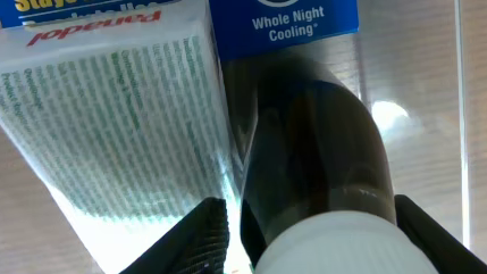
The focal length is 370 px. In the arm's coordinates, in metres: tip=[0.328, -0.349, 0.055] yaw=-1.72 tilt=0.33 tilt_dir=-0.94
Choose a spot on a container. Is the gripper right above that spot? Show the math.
Container: pixel (478, 63)
Going straight down, the gripper lands at: (259, 130)
Gap right in the picture ~ 0.102 m
Gap up in the picture ~ 0.026 m
Picture right, in the arm's axes = (cos(yaw), sin(yaw)) = (cos(-1.72), sin(-1.72)) = (-0.149, -0.989)
Picture up, in the arm's axes = (-sin(yaw), cos(yaw)) = (0.989, -0.149)
Move = gap right * picture right + gap up * picture up = 0.102 * (-0.149, -0.989) + 0.026 * (0.989, -0.149) = (0.011, -0.105) m
New position = tip + move = (0.328, -0.349) + (0.011, -0.105) = (0.339, -0.454) m
Distance to move = sqrt(0.011**2 + (-0.105)**2) = 0.106 m
Lined up (within 0.02 m)? 0.106 >= 0.02, so no
